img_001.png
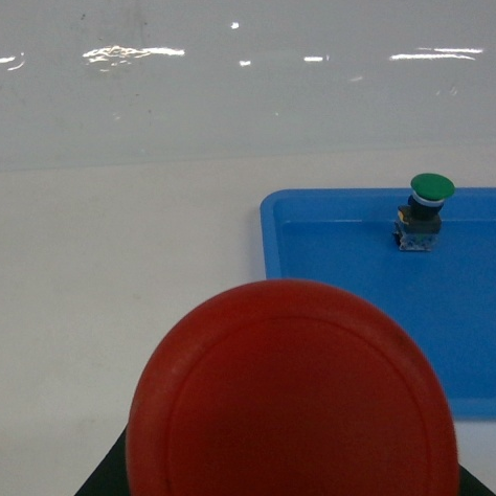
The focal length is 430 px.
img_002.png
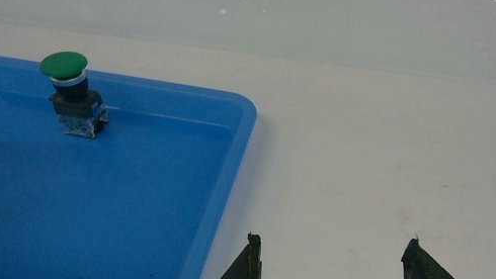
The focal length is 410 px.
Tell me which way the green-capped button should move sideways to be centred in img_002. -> right
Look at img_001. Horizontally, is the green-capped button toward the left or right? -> right
